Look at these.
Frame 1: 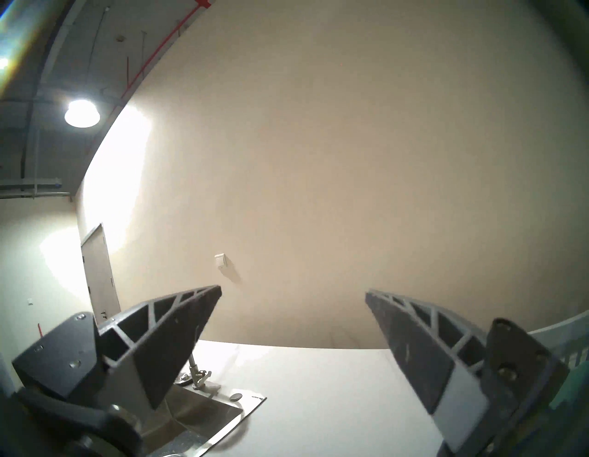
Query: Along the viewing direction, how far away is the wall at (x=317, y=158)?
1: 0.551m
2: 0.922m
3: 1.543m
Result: 2
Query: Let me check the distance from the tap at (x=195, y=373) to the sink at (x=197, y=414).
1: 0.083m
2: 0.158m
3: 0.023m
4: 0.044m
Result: 2
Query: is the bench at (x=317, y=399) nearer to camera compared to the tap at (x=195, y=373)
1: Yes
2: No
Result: 1
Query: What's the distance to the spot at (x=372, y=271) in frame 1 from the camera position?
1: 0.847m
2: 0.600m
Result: 1
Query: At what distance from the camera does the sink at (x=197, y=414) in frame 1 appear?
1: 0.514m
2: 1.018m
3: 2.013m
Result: 1
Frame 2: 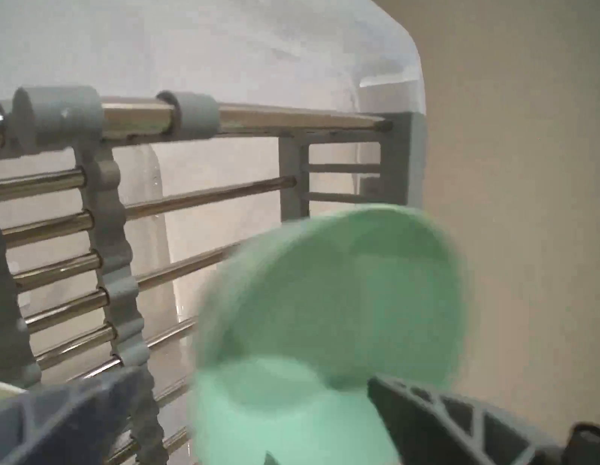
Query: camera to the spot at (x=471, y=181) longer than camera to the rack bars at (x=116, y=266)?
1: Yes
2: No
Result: 1
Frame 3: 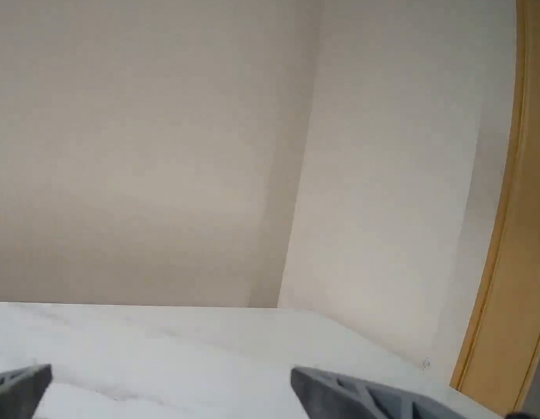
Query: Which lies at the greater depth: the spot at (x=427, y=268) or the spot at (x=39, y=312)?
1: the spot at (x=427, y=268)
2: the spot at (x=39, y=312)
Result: 1
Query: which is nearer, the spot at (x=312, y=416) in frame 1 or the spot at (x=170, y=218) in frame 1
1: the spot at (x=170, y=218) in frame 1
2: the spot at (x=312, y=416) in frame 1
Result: 2
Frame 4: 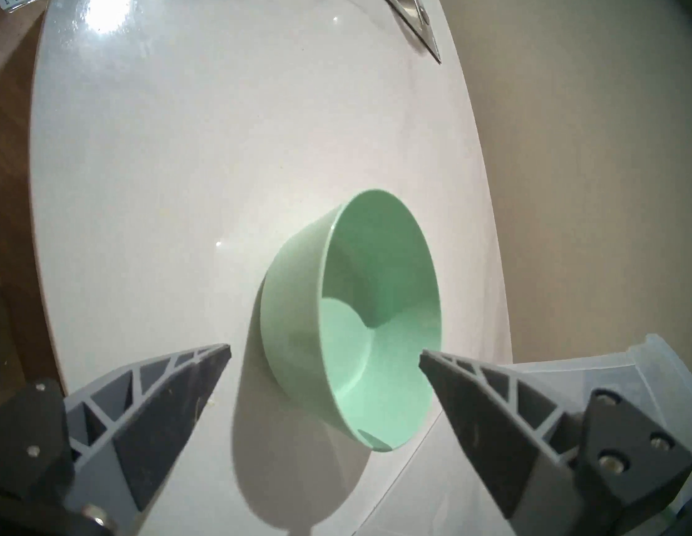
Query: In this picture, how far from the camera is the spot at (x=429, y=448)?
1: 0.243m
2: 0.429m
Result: 1
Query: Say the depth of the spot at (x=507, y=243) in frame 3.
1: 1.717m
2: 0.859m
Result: 2
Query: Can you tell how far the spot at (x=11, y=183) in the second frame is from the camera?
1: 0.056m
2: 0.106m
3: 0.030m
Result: 2
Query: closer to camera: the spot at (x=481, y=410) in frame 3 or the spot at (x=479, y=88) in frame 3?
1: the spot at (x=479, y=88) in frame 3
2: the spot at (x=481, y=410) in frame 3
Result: 2
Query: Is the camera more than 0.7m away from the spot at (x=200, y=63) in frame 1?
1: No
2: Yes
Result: 2
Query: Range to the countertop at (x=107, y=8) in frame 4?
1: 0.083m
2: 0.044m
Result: 1
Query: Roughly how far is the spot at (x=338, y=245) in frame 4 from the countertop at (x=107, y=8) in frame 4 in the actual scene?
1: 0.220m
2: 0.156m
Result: 2
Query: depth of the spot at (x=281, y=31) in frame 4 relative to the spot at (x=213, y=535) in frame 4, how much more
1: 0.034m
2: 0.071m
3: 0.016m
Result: 2
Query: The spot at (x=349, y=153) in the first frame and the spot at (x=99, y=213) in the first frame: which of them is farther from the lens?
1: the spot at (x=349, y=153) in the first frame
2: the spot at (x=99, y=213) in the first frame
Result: 2
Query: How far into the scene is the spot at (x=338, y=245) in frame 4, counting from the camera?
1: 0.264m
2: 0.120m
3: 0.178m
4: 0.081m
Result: 3
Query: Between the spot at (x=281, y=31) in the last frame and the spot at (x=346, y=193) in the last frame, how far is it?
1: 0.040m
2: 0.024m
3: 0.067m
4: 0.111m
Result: 4
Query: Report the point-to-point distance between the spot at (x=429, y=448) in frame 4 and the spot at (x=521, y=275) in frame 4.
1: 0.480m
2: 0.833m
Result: 2
